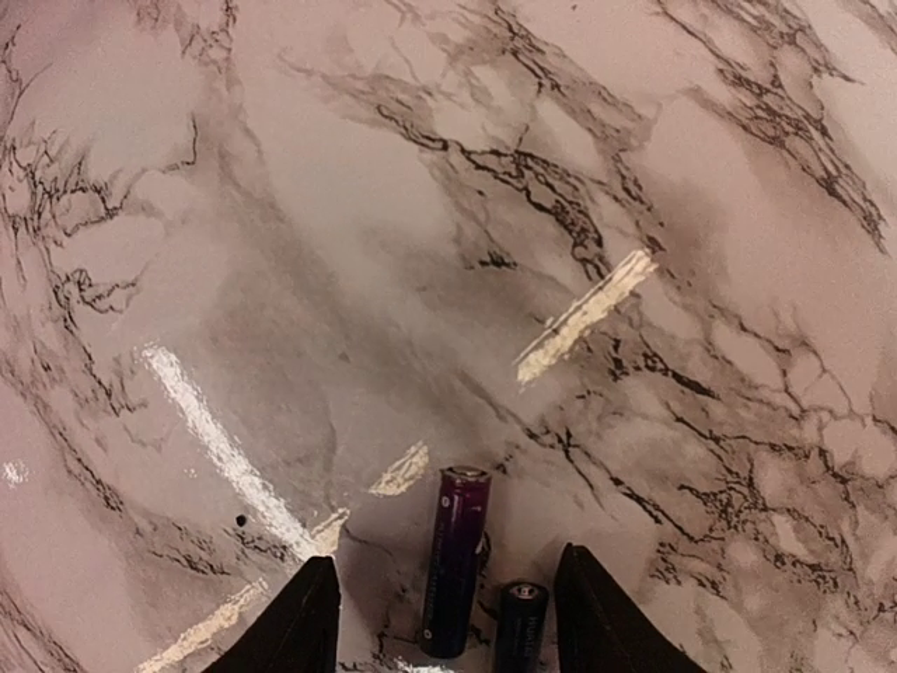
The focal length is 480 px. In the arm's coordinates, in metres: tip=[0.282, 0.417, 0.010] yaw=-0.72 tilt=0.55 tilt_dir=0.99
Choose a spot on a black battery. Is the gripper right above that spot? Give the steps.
Black battery: pixel (520, 624)
Spot straight below the gripper: (448, 574)
Gap right in the picture ≈ 0.016 m
Gap up in the picture ≈ -0.011 m
Picture right, in the arm's axes = (cos(yaw), sin(yaw)) = (cos(-0.72), sin(-0.72)) = (0.752, -0.659)
Picture up, in the arm's axes = (-sin(yaw), cos(yaw)) = (0.659, 0.752)
Move = gap right × picture right + gap up × picture up = 0.016 × (0.752, -0.659) + (-0.011) × (0.659, 0.752) = (0.005, -0.019) m
Goal = tip + move = (0.282, 0.417) + (0.005, -0.019) = (0.287, 0.398) m
Length of the move = √(0.005² + (-0.019)²) = 0.01965 m
Lined up (within 0.02 m)? 0.01965 < 0.02, so yes
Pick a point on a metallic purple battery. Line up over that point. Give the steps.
Metallic purple battery: pixel (459, 562)
Spot straight below the gripper: (448, 574)
Gap right in the picture ≈ 0.003 m
Gap up in the picture ≈ 0.005 m
Picture right, in the arm's axes = (cos(yaw), sin(yaw)) = (cos(-0.72), sin(-0.72)) = (0.752, -0.659)
Picture up, in the arm's axes = (-sin(yaw), cos(yaw)) = (0.659, 0.752)
Move = gap right × picture right + gap up × picture up = 0.003 × (0.752, -0.659) + 0.005 × (0.659, 0.752) = (0.006, 0.002) m
Goal = tip + move = (0.282, 0.417) + (0.006, 0.002) = (0.288, 0.419) m
Length of the move = √(0.006² + 0.002²) = 0.006 m
Lined up before moving (within 0.02 m)? 0.006 < 0.02, so yes
